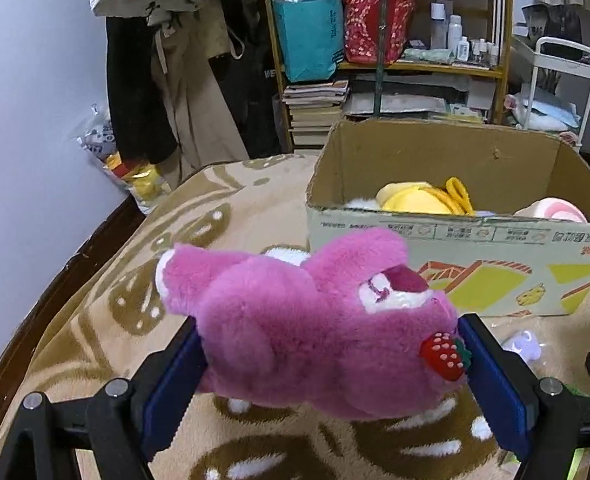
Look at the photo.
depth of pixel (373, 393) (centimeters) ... 9.9
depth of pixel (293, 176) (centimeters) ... 45.1
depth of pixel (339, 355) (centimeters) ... 10.1
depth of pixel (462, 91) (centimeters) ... 86.6
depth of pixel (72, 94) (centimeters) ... 82.2
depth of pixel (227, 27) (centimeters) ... 86.7
